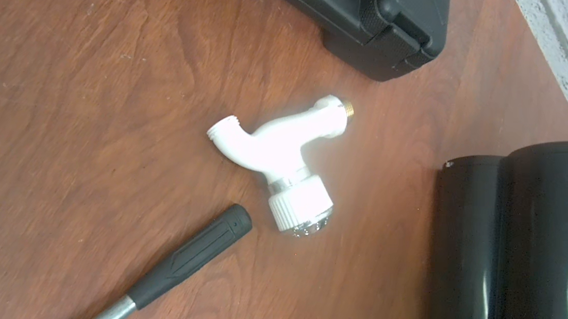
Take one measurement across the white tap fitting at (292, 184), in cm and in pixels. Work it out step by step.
Real size ≈ 7.0 cm
Edge pixels: (279, 118), (303, 235)
Size in pixels = √((303 - 279)² + (235 - 118)²) = 119 px
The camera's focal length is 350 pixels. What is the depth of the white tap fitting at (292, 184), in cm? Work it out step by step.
Distance from the camera = focal length × real size / size in pixels = 350 × 7.0 / 119 = 20.6 cm
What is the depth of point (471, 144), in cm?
38.6
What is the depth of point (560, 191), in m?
0.252
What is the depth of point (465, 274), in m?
0.294
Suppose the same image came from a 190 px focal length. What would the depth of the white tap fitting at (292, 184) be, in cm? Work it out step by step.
Distance from the camera = focal length × real size / size in pixels = 190 × 7.0 / 119 = 11.2 cm
